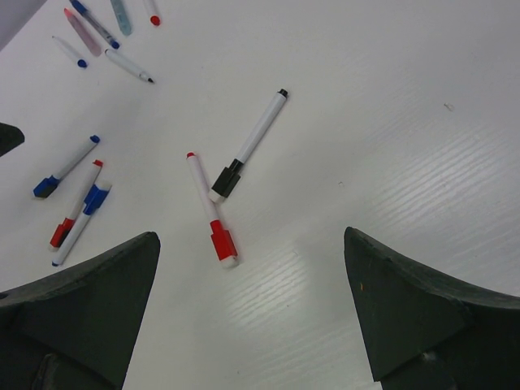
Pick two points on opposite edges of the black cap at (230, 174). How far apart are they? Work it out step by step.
Actual span ≈ 3.3 cm
Edge pixels: (218, 194), (239, 161)
Span in the image = √((239 - 218)² + (194 - 161)²) = 39 px
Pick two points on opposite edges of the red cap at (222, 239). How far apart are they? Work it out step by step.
Actual span ≈ 3.2 cm
Edge pixels: (216, 220), (228, 256)
Span in the image = √((228 - 216)² + (256 - 220)²) = 38 px
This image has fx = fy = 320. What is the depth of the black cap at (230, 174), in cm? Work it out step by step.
Depth = focal length · actual span / span in the image = 320 · 3.3 / 39 = 27.1 cm
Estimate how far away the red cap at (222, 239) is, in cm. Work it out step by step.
Depth = focal length · actual span / span in the image = 320 · 3.2 / 38 = 26.9 cm
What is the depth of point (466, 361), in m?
0.062
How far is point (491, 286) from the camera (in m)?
0.198
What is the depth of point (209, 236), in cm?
28.3
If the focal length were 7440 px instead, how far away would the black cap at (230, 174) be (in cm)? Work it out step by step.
Depth = focal length · actual span / span in the image = 7440 · 3.3 / 39 = 629.5 cm
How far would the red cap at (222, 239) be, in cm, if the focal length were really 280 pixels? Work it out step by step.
Depth = focal length · actual span / span in the image = 280 · 3.2 / 38 = 23.6 cm
